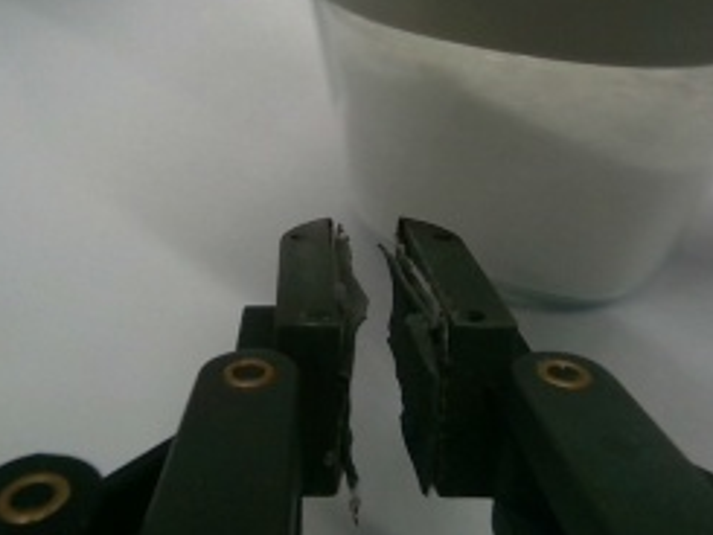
Between the point at [103, 373] and the point at [225, 533], what's closest to the camera?
=> the point at [225, 533]
the depth at the point at [187, 1]? Roughly is fine.
=> 20 centimetres
How far does the camera sit from the point at [315, 373]? Roughly is fine.
=> 8 centimetres
What depth would a depth sensor at the camera report for the point at [315, 469]? Roughly is fine.
=> 8 centimetres
How far is the point at [382, 257] from where the picture was taken? Roughly is fine.
=> 14 centimetres
Estimate, in the real 3D scene, the distance from the point at [382, 257] to the point at [315, 373]. Roughly is fine.
=> 7 centimetres
please estimate depth for the point at [580, 315]
Roughly is fine.
=> 14 centimetres
